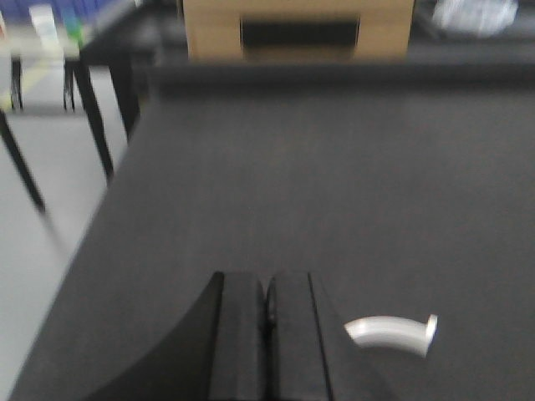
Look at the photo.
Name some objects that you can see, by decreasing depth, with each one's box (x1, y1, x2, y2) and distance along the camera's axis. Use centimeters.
- cardboard box: [183, 0, 414, 62], 84.1 cm
- white curved plastic object: [344, 315, 438, 358], 43.5 cm

